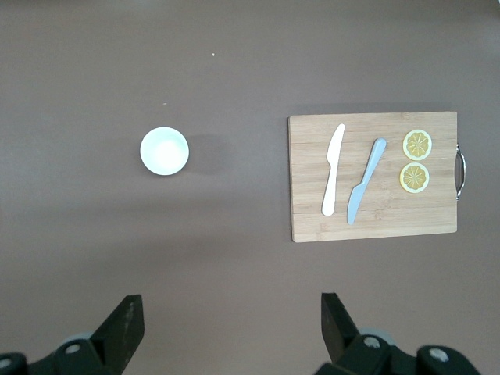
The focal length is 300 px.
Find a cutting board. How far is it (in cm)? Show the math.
Location: (391, 211)
Endpoints: (291, 179), (454, 173)
Span in pixels = sqrt((454 - 291)^2 + (179 - 173)^2) = 163 px
Physical span ≈ 32.7 cm
Depth = focal length * physical span / span in pixels = 300 * 32.7 / 163 = 60.2 cm
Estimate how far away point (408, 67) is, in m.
0.58
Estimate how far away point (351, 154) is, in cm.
56.8
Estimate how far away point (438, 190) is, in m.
0.59
